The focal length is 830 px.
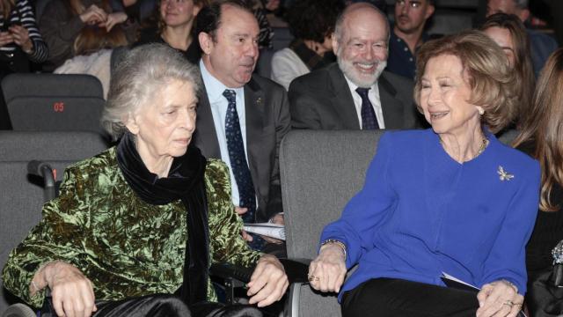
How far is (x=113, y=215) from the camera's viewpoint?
8.98 ft

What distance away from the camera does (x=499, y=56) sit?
3.06 meters

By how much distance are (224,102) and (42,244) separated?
1.52 m

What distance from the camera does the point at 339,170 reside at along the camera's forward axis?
3236 millimetres

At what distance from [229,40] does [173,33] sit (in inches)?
66.4

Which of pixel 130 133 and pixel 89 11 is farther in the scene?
pixel 89 11

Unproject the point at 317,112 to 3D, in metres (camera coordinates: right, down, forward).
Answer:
(0.17, -0.22, 4.05)

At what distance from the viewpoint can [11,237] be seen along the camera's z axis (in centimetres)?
311

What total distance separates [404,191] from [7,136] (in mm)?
1528

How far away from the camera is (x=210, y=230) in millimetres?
2961

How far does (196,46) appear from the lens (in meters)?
4.93

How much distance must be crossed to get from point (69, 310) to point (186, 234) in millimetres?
627

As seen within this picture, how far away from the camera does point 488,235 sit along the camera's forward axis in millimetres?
2967

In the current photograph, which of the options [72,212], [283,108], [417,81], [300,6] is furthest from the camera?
[300,6]

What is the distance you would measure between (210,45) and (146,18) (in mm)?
1972

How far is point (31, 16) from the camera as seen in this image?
19.7 feet

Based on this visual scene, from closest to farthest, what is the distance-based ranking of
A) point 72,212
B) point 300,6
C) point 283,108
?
point 72,212 → point 283,108 → point 300,6

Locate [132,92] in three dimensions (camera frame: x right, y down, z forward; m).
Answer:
(-0.50, -0.22, 2.79)

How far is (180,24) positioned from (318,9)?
0.93 metres

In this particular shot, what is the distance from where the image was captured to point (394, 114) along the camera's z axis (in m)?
4.25

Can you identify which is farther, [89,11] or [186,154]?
[89,11]

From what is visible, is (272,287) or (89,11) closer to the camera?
(272,287)

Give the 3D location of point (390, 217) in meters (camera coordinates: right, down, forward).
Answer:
(0.40, 0.22, 3.04)
